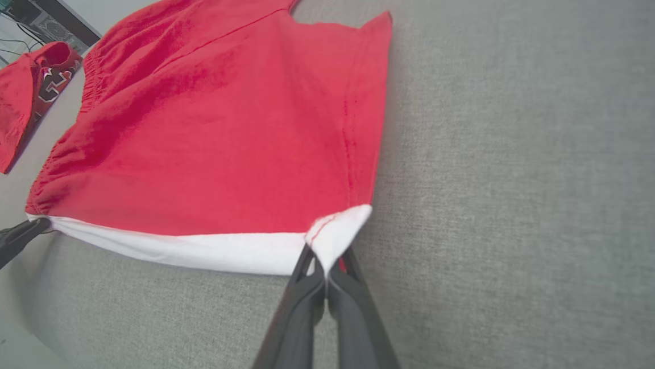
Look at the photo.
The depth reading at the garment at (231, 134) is 18 centimetres.
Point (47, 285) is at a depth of 21 centimetres.
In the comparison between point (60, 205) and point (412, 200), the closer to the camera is point (412, 200).
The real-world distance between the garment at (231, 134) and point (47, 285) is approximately 20 centimetres.
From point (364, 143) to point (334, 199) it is 3 centimetres.
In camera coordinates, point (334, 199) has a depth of 13 centimetres.
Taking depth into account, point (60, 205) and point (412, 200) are 27 centimetres apart.
